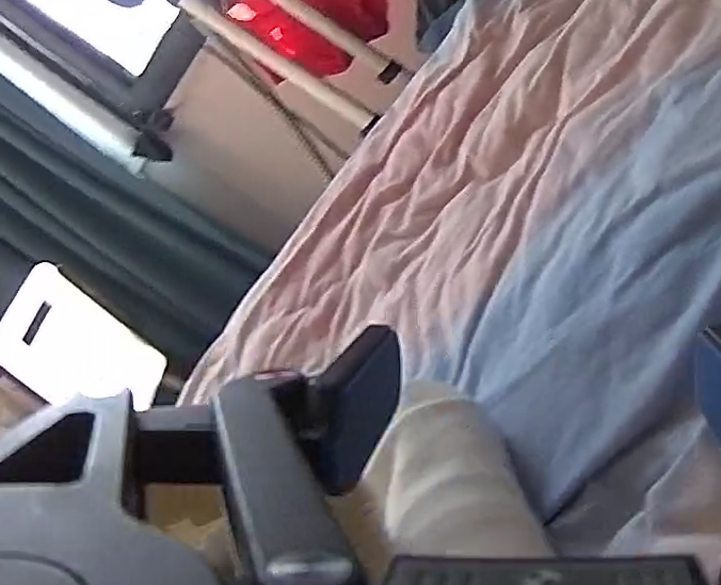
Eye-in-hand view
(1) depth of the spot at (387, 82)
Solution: About 1492 mm
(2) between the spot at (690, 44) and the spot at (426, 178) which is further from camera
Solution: The spot at (426, 178)
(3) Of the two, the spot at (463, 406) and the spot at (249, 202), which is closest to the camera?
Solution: The spot at (463, 406)
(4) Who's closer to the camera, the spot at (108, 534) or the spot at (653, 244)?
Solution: The spot at (108, 534)
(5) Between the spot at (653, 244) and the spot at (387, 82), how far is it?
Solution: About 1232 mm
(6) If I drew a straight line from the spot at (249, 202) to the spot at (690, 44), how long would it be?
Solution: About 1745 mm
